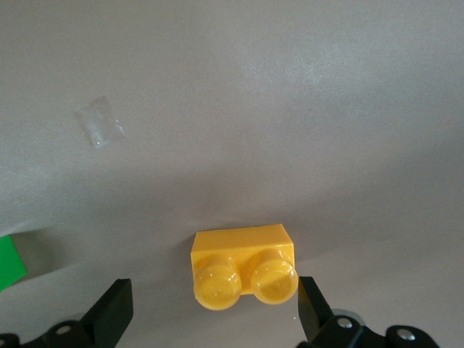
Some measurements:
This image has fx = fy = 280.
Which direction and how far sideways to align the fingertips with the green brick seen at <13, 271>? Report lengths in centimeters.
left 13.8
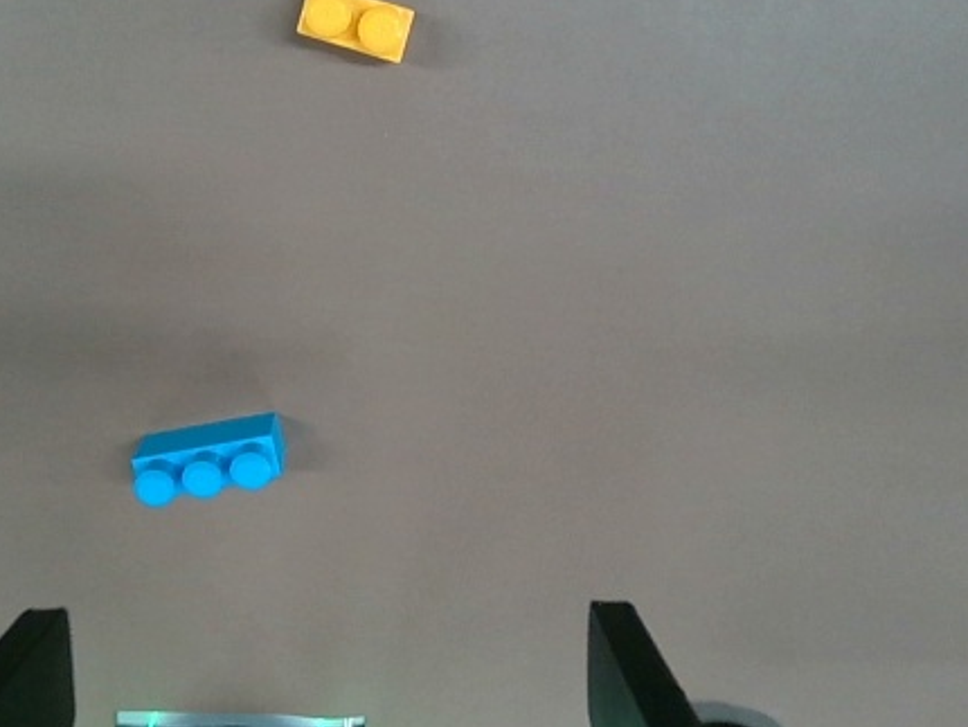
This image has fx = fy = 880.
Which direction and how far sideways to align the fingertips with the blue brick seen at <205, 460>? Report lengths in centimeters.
left 11.3
